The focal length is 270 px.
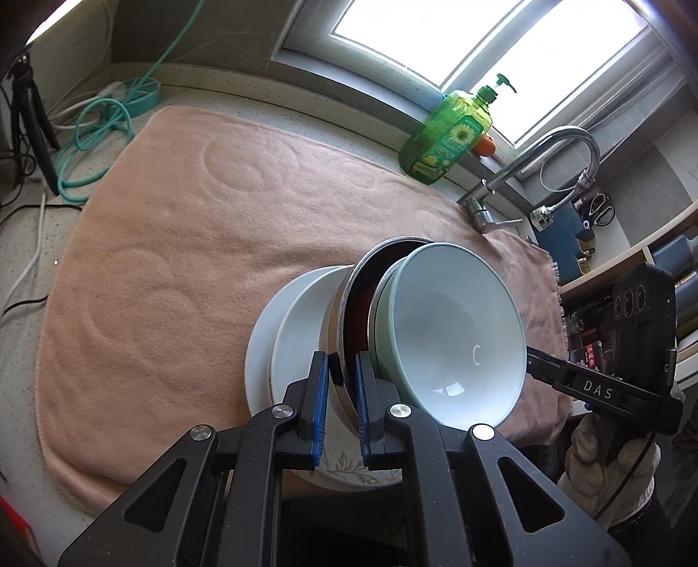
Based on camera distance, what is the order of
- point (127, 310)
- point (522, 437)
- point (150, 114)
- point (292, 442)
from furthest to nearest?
point (522, 437), point (150, 114), point (127, 310), point (292, 442)

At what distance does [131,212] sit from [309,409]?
0.248 metres

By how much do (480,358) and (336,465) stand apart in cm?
12.2

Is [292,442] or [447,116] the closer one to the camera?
[292,442]

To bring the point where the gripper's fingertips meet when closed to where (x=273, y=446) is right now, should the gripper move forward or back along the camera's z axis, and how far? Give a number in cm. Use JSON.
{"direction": "back", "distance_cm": 6.9}

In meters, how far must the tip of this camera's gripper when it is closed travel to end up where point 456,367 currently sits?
0.072

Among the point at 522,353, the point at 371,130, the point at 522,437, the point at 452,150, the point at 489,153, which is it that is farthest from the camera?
the point at 489,153

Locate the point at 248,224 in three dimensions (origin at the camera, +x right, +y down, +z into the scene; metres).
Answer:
(-0.092, -0.062, 0.242)

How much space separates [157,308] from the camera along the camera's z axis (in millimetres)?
178

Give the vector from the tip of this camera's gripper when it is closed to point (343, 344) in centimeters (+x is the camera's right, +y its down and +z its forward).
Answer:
(0.0, -1.1, -1.5)

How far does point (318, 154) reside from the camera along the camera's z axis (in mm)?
336

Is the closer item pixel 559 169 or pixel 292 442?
pixel 292 442

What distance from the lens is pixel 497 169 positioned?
581mm

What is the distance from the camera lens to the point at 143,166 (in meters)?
0.205

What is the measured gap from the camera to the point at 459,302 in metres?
0.157

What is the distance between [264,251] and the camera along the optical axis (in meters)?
0.240

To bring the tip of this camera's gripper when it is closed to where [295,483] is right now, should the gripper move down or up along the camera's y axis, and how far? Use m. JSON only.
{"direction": "down", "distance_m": 0.124}

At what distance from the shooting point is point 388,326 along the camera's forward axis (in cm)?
10.8

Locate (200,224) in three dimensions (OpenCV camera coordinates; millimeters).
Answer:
(-134, -60, 219)

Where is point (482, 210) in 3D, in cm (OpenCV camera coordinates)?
(25.4, -14.6, 43.0)

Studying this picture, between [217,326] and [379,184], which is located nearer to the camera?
[217,326]

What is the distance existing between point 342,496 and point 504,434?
265 millimetres

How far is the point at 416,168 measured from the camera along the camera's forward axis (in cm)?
45.9

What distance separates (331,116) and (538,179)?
25.30 inches

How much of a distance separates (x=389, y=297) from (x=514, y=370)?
4.04 inches

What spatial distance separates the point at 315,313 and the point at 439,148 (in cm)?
39.6

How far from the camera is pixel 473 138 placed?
0.379 metres
